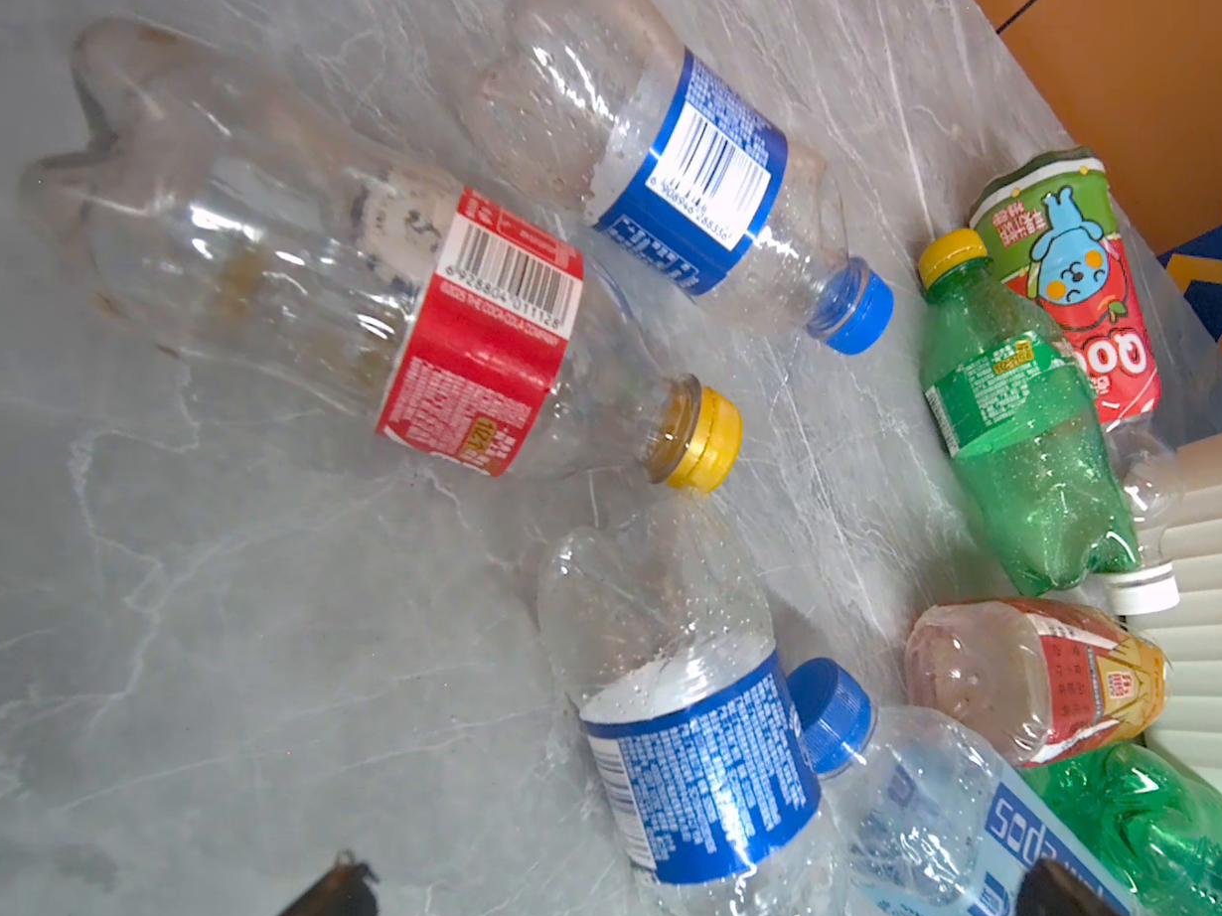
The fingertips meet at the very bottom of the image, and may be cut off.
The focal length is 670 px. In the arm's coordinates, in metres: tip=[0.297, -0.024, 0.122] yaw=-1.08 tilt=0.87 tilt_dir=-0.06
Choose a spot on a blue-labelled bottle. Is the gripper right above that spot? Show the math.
Blue-labelled bottle: at (653, 608)
Going straight down, the gripper lands at: (477, 805)
Error right in the image ≈ 0.025 m
Error up in the image ≈ 0.047 m
Image right, in the arm's axes = (cos(yaw), sin(yaw)) = (cos(-1.08), sin(-1.08)) = (0.471, -0.882)
Image up, in the arm's axes = (-sin(yaw), cos(yaw)) = (0.882, 0.471)
Move = error right × image right + error up × image up = 0.025 × (0.471, -0.882) + 0.047 × (0.882, 0.471) = (0.053, 0.000) m
New position = tip + move = (0.297, -0.024) + (0.053, 0.000) = (0.350, -0.024) m
Distance to move = √(0.053² + 0.000²) = 0.053 m
Lined up (within 0.02 m)? 0.053 ≥ 0.02, so no
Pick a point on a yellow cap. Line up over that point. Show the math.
Yellow cap: at (957, 247)
Going straight down, the gripper lands at: (477, 805)
Error right in the image ≈ 0.193 m
Error up in the image ≈ 0.215 m
Image right, in the arm's axes = (cos(yaw), sin(yaw)) = (cos(-1.08), sin(-1.08)) = (0.471, -0.882)
Image up, in the arm's axes = (-sin(yaw), cos(yaw)) = (0.882, 0.471)
Move = error right × image right + error up × image up = 0.193 × (0.471, -0.882) + 0.215 × (0.882, 0.471) = (0.281, -0.069) m
New position = tip + move = (0.297, -0.024) + (0.281, -0.069) = (0.578, -0.093) m
Distance to move = √(0.281² + (-0.069)²) = 0.289 m
Lined up already (within 0.02 m)? 0.289 ≥ 0.02, so no
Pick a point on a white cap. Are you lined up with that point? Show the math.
White cap: at (1143, 591)
Going straight down, the gripper lands at: (477, 805)
Error right in the image ≈ 0.299 m
Error up in the image ≈ 0.073 m
Image right, in the arm's axes = (cos(yaw), sin(yaw)) = (cos(-1.08), sin(-1.08)) = (0.471, -0.882)
Image up, in the arm's axes = (-sin(yaw), cos(yaw)) = (0.882, 0.471)
Move = error right × image right + error up × image up = 0.299 × (0.471, -0.882) + 0.073 × (0.882, 0.471) = (0.205, -0.229) m
New position = tip + move = (0.297, -0.024) + (0.205, -0.229) = (0.502, -0.253) m
Distance to move = √(0.205² + (-0.229)²) = 0.307 m
Lined up (within 0.02 m)? 0.307 ≥ 0.02, so no
